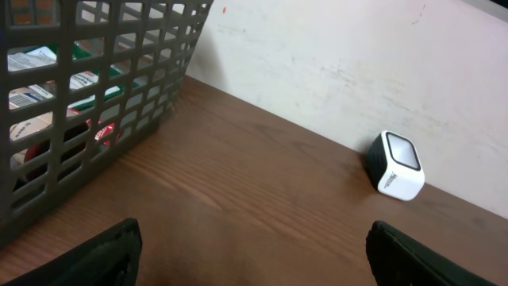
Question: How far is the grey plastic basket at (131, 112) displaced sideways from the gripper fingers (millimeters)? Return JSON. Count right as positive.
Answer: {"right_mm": -136}

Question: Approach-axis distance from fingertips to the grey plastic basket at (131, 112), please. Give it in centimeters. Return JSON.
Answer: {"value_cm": 19.6}

